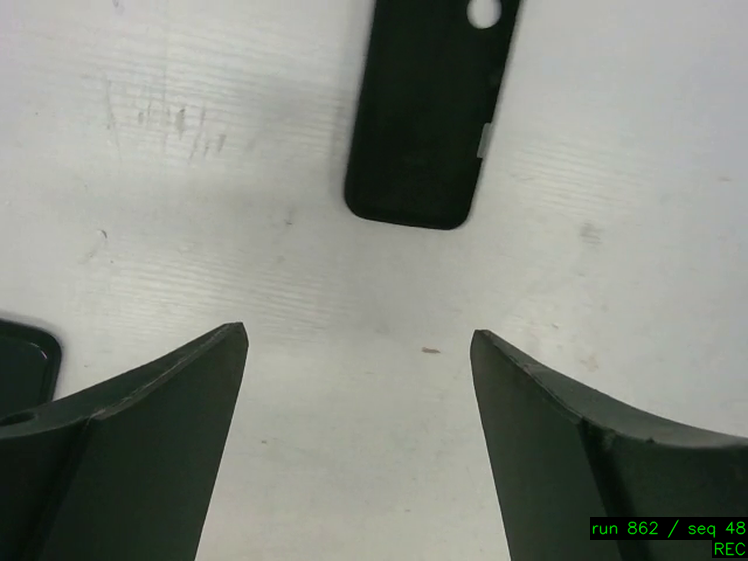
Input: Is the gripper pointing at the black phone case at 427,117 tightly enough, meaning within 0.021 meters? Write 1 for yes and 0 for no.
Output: 0
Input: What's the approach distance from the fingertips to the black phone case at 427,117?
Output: 0.151 meters
